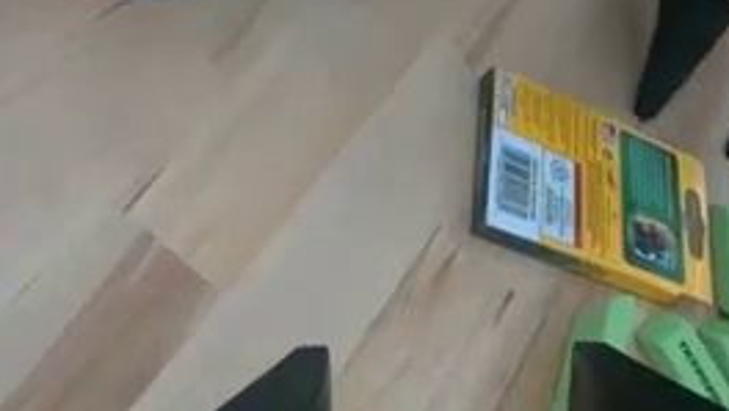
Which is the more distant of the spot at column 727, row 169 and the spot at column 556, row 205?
It would be the spot at column 727, row 169.

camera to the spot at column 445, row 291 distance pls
Approximately 316 mm.

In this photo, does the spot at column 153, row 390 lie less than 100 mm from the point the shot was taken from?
No.

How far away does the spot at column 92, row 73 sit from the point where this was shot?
It's 281 mm away.

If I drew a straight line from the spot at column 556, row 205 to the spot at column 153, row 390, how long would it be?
171 mm or so.

